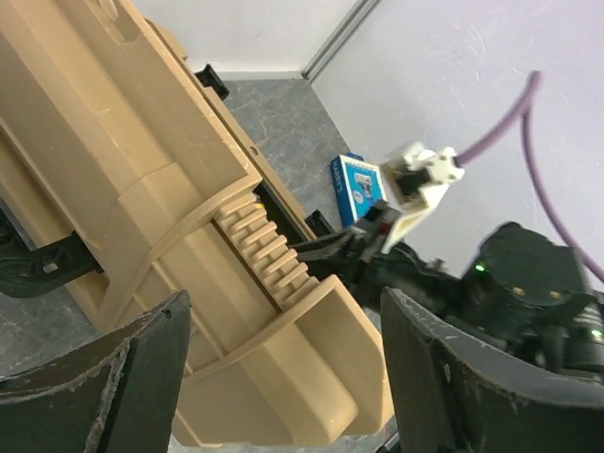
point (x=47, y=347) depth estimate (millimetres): 473
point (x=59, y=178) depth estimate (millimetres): 224
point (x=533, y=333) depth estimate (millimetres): 297
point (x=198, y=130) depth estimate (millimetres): 184
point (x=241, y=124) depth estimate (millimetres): 825
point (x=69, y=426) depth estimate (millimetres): 65
